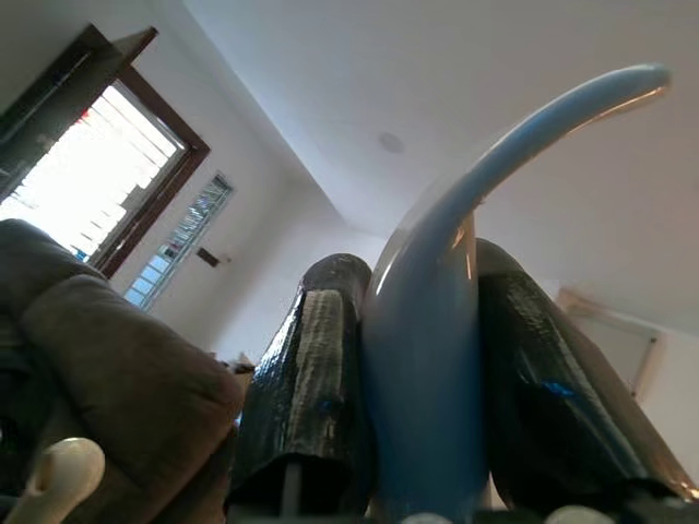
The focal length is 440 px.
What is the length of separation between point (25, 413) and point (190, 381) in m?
0.321

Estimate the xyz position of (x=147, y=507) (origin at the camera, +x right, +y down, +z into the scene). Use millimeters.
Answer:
(-365, 455, 799)

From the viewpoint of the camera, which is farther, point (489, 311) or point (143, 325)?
point (143, 325)

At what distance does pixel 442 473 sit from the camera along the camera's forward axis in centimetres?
6.5

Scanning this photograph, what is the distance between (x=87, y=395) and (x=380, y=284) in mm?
1007

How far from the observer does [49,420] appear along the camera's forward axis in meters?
0.870

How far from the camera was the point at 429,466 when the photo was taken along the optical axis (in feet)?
0.214

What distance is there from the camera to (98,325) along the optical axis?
1.038m

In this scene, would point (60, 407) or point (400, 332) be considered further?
point (60, 407)

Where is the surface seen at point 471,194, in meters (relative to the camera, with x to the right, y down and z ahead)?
(0.018, -0.009, 0.065)

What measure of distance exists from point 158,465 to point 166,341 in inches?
10.86

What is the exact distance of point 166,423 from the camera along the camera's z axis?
835mm

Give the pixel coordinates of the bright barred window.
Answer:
[81,164]

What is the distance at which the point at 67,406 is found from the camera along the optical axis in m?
0.891

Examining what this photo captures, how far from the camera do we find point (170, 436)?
2.720 feet

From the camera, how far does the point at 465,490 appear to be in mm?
64
